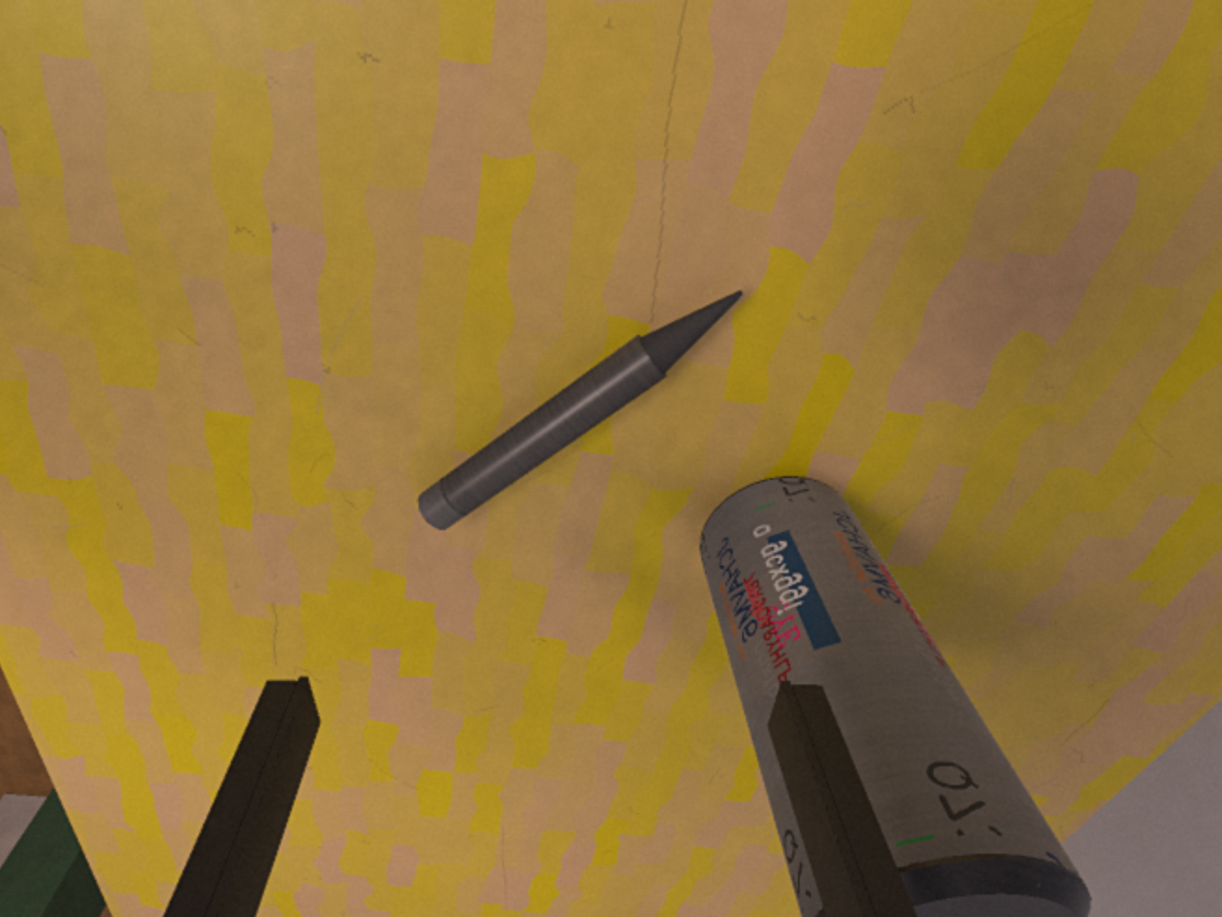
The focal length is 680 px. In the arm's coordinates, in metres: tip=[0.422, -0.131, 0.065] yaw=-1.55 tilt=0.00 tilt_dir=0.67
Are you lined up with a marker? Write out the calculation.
Marker: pixel (566, 415)
Spot straight below the gripper: (548, 443)
Error right in the picture ~ 0.005 m
Error up in the picture ~ 0.009 m
Picture right, in the arm's axes = (cos(yaw), sin(yaw)) = (cos(-1.55), sin(-1.55)) = (0.021, -1.000)
Picture up, in the arm's axes = (-sin(yaw), cos(yaw)) = (1.000, 0.021)
Move = error right * picture right + error up * picture up = 0.005 * (0.021, -1.000) + 0.009 * (1.000, 0.021) = (0.009, -0.005) m
New position = tip + move = (0.422, -0.131) + (0.009, -0.005) = (0.431, -0.136) m
Distance to move = sqrt(0.009**2 + (-0.005)**2) = 0.010 m
Lined up (within 0.02 m)? 0.010 < 0.02, so yes
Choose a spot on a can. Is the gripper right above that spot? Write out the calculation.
Can: pixel (897, 731)
Spot straight below the gripper: (548, 443)
Error right in the picture ~ 0.074 m
Error up in the picture ~ -0.019 m
Picture right, in the arm's axes = (cos(yaw), sin(yaw)) = (cos(-1.55), sin(-1.55)) = (0.021, -1.000)
Picture up, in the arm's axes = (-sin(yaw), cos(yaw)) = (1.000, 0.021)
Move = error right * picture right + error up * picture up = 0.074 * (0.021, -1.000) + (-0.019) * (1.000, 0.021) = (-0.017, -0.074) m
New position = tip + move = (0.422, -0.131) + (-0.017, -0.074) = (0.405, -0.205) m
Distance to move = sqrt((-0.017)**2 + (-0.074)**2) = 0.076 m
Lined up (within 0.02 m)? 0.076 >= 0.02, so no
